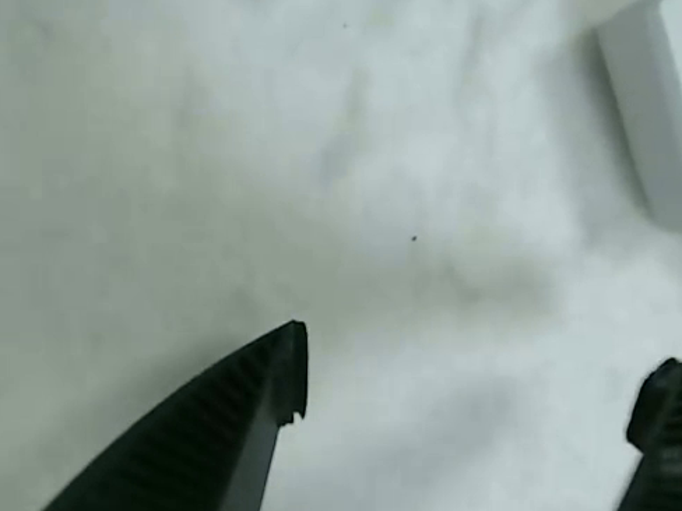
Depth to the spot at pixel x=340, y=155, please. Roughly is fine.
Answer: approx. 5 in
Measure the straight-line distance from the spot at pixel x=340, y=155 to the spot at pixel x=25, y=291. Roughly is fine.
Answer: approx. 3 in
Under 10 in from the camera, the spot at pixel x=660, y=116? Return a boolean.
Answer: true
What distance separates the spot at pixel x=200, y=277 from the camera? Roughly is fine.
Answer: approx. 5 in
